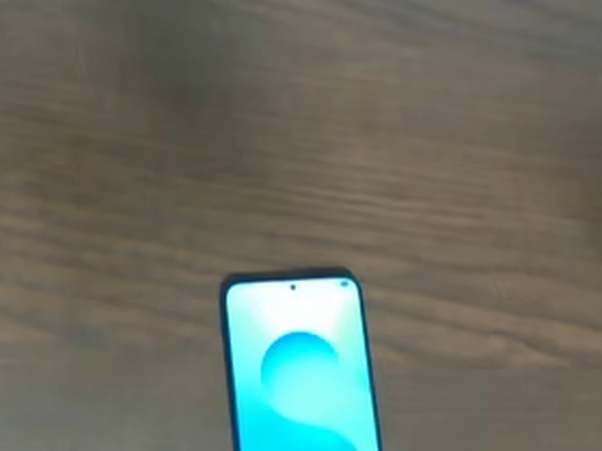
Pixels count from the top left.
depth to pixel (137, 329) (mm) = 335
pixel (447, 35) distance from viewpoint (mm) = 453
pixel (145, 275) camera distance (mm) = 344
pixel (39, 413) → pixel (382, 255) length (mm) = 198
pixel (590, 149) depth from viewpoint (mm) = 467
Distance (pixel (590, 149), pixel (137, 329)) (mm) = 307
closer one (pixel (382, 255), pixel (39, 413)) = pixel (39, 413)
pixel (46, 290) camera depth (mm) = 325
